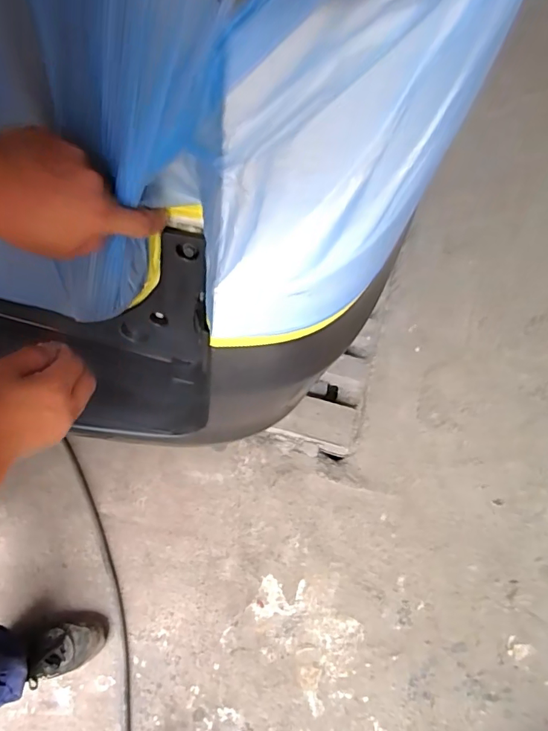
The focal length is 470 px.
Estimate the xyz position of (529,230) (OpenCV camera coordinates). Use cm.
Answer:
(67.1, -32.2, 149.3)

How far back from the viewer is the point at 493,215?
1501 millimetres

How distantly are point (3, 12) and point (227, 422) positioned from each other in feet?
1.296

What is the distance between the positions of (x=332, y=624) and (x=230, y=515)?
313 millimetres

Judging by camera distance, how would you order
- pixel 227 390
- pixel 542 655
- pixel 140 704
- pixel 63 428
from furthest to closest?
1. pixel 542 655
2. pixel 140 704
3. pixel 227 390
4. pixel 63 428

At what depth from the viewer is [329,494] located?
1.044m

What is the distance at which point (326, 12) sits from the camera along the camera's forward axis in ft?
0.743

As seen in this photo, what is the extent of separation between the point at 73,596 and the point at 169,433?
0.558 m

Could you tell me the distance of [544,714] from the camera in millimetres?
901

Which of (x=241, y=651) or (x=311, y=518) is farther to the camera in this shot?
(x=311, y=518)

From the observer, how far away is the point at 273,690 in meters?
0.843

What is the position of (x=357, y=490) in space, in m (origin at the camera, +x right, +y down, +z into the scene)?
(0.181, 0.298, 1.052)

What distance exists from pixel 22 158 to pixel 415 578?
1001 millimetres

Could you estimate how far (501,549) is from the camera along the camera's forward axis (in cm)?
103.0

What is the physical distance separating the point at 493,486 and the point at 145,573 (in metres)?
0.801

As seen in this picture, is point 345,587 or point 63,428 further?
point 345,587

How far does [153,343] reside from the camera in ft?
2.059

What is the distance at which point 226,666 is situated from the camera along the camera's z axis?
850 mm

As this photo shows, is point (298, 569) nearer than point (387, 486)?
Yes

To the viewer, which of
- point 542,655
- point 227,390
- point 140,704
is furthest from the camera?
point 542,655

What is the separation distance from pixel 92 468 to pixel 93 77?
82.6 centimetres

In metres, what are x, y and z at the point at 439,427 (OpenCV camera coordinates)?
(0.372, 0.168, 1.144)

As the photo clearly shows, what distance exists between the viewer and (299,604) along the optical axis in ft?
3.040
